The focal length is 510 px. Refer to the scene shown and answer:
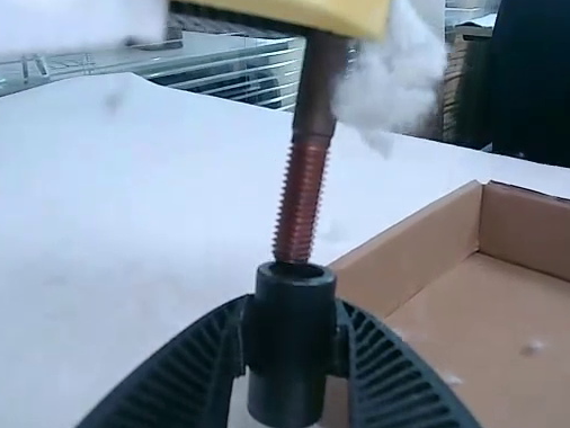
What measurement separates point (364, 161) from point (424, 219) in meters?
0.18

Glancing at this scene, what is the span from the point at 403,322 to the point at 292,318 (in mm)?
123

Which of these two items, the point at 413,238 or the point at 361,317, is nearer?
the point at 361,317

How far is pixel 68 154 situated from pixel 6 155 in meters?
0.05

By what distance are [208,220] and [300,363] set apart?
210mm

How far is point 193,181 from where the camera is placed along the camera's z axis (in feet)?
1.21

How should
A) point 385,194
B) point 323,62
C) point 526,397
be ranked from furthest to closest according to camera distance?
1. point 385,194
2. point 526,397
3. point 323,62

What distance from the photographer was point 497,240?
0.850ft

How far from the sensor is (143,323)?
0.741 ft

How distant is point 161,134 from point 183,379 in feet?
1.29

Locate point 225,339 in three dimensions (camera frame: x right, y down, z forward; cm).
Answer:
(-1.2, 2.7, 10.7)

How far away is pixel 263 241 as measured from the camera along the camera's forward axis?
0.29m

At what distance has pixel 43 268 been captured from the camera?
0.27 metres

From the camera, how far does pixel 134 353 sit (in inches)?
8.23

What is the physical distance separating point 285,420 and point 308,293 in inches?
1.20

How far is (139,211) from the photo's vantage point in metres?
0.33

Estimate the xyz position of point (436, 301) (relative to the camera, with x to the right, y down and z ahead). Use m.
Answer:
(0.071, 0.041, 0.235)

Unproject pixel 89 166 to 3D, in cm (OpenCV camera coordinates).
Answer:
(-14.7, -3.6, 39.2)

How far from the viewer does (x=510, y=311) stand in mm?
227

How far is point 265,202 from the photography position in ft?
1.11

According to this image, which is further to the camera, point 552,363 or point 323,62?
point 552,363

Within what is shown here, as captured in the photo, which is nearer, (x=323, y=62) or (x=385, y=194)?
(x=323, y=62)

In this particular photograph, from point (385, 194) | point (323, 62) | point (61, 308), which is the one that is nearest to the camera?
point (323, 62)
